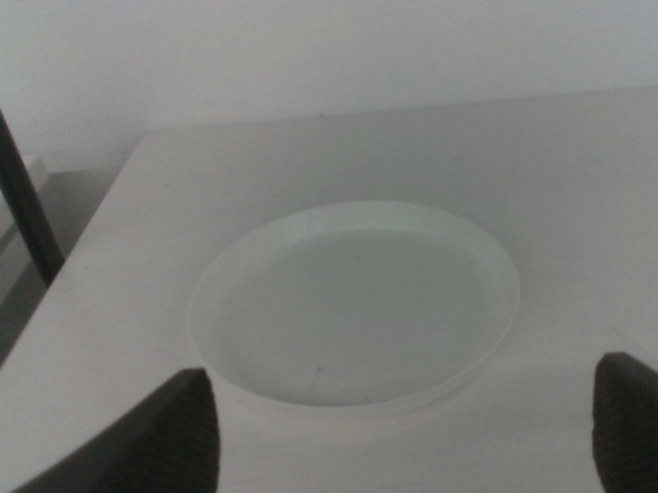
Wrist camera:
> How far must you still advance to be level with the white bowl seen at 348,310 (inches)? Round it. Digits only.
9
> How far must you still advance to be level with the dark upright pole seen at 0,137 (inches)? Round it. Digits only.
11
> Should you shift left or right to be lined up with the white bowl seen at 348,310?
left
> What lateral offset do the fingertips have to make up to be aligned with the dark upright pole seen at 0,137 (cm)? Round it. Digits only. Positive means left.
24
